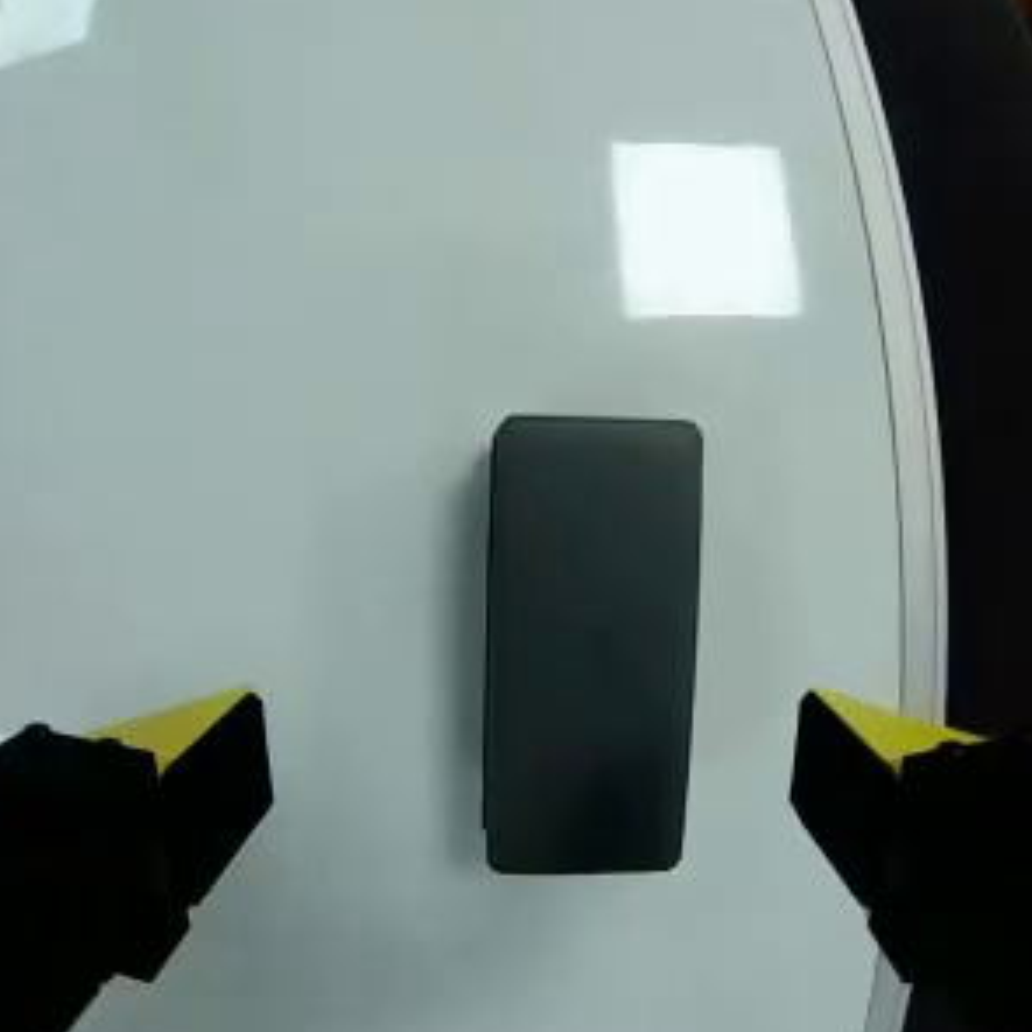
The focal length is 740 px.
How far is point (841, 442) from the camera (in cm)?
20.3
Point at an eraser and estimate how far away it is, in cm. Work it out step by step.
Pixel: (599, 641)
Edge pixels: (488, 643), (694, 648)
Span in pixels = √((694 - 488)² + (648 - 643)²) = 206 px
Real span ≈ 4.6 cm
Depth = focal length · real span / span in pixels = 740 · 4.6 / 206 = 16.5 cm
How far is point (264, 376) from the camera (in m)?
0.198
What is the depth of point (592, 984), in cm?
18.5
